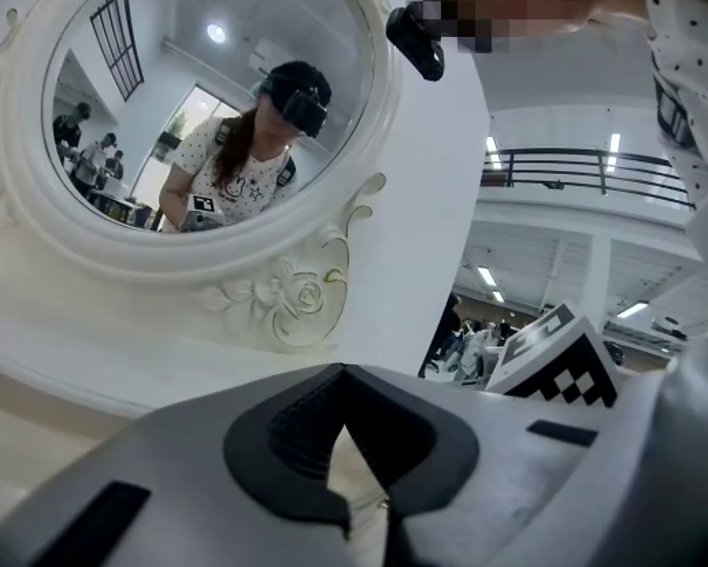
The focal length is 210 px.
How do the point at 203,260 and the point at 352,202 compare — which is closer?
the point at 203,260

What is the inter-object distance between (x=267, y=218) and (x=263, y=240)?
26 millimetres

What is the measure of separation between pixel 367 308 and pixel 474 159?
0.766 m

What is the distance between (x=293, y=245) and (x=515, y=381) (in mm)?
252

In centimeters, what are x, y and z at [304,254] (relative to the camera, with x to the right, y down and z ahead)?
(-6.7, -3.9, 27.2)

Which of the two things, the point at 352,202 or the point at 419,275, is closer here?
the point at 352,202

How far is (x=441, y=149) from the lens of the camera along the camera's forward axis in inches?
18.42

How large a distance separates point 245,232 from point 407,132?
0.371m

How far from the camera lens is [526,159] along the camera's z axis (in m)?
2.360

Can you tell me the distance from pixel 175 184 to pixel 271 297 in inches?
7.13

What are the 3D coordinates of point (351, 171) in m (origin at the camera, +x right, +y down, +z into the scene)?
(-0.003, -0.159, 0.269)

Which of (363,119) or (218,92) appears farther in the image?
(363,119)

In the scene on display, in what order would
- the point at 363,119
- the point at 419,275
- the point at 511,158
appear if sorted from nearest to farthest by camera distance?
the point at 363,119, the point at 419,275, the point at 511,158

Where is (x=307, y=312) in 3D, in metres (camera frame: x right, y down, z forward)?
(-0.062, 0.040, 0.275)

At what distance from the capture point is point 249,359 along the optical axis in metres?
0.261

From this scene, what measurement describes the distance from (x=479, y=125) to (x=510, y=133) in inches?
186.89

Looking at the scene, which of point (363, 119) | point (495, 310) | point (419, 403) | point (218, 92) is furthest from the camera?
point (495, 310)

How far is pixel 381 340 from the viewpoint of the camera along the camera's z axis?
0.488 m

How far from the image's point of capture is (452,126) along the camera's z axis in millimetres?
490

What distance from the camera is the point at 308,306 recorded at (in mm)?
275

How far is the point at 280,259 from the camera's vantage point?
24.9cm

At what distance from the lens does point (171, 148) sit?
157 millimetres

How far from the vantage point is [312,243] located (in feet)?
0.887
